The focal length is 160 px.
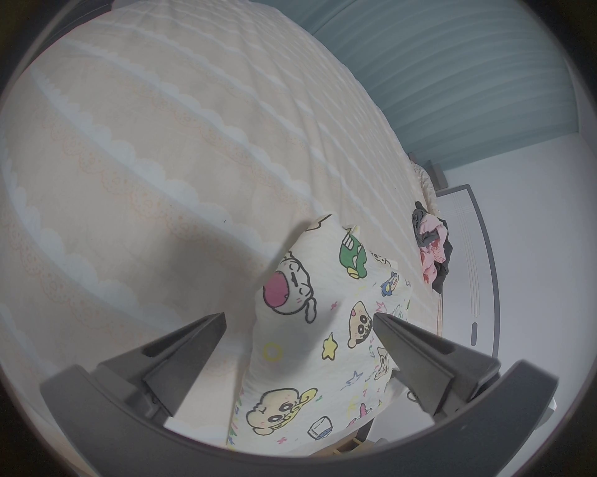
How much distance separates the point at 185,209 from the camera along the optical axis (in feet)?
0.313

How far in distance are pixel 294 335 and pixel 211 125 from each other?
0.178 meters

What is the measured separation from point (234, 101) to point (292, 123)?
0.262ft

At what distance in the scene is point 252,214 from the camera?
0.129 m

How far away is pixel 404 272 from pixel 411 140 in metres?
1.480

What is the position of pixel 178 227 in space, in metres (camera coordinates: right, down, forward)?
(-0.078, -0.007, 0.091)

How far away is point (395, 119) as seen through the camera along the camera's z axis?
1.033m

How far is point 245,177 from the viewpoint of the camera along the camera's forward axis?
0.130 meters

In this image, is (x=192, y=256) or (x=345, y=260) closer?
(x=192, y=256)

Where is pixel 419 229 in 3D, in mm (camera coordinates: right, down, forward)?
(482, -38, 547)

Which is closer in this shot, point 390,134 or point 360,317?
point 360,317

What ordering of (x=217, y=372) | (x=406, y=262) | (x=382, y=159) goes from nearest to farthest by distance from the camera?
(x=217, y=372), (x=406, y=262), (x=382, y=159)

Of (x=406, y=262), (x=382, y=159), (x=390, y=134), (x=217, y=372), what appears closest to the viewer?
(x=217, y=372)

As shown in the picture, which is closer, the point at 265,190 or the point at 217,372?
the point at 217,372

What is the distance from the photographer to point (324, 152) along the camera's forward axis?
217 mm

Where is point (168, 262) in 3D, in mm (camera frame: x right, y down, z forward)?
(-81, 15, 83)

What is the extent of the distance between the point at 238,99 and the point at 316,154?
4.70 inches

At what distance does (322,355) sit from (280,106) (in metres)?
0.272

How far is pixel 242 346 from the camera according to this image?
0.331ft

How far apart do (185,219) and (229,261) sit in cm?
4.2

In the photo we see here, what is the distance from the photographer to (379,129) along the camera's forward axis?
1.824ft

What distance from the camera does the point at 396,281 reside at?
22.2cm

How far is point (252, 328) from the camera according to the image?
109 mm
